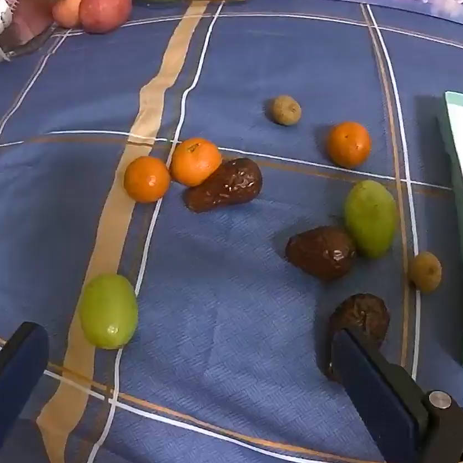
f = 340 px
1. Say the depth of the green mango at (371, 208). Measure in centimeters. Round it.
20 cm
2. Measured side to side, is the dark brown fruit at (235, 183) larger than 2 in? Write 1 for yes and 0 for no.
0
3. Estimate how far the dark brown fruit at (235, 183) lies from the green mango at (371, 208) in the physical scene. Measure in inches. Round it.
4 in
